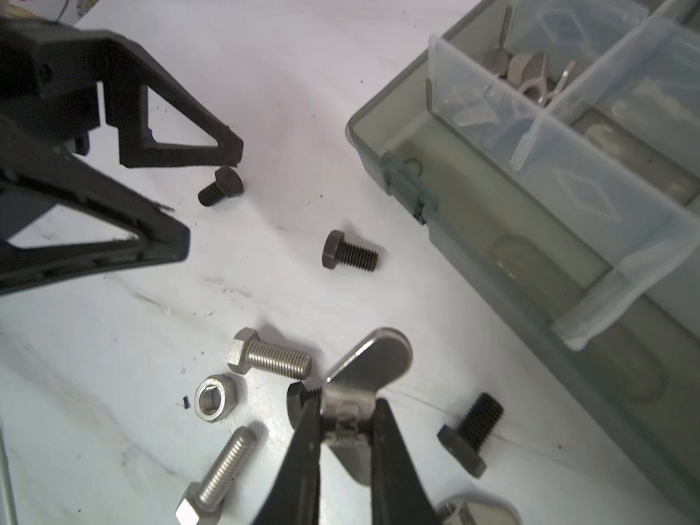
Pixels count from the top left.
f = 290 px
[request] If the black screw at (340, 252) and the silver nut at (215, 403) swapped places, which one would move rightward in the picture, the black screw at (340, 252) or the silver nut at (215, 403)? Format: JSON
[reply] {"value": "the silver nut"}
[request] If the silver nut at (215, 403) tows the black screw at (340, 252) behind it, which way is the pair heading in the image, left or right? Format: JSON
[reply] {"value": "left"}
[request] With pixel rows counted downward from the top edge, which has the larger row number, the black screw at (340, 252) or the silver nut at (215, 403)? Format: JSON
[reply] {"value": "the silver nut"}
